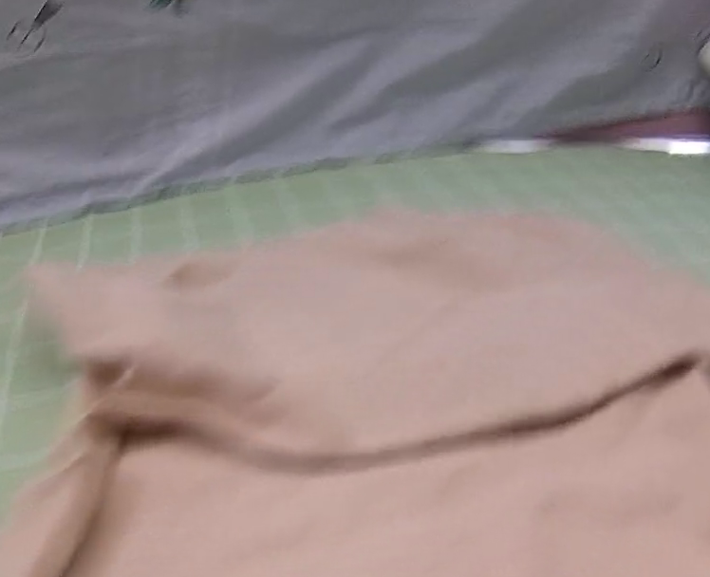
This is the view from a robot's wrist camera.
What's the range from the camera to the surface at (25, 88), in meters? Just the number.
0.529
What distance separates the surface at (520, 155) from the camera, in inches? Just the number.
25.0
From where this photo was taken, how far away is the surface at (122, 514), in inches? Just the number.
10.7
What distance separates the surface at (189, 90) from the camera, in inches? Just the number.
22.5
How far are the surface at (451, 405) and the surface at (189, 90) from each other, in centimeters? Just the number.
37.8
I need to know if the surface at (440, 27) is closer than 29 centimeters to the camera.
no
